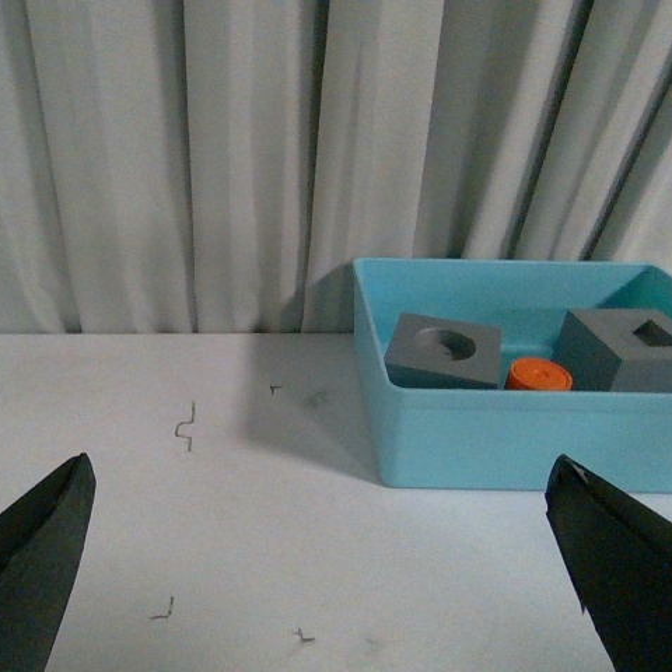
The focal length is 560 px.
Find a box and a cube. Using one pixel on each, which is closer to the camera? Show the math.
Box: pixel (478, 440), depth: about 41.0 cm
Cube: pixel (431, 353), depth: about 46.9 cm
Depths: 41.0 < 46.9
Closer to the camera: box
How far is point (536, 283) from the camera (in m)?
0.59
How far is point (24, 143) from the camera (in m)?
0.53
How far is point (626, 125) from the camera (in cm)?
52.2
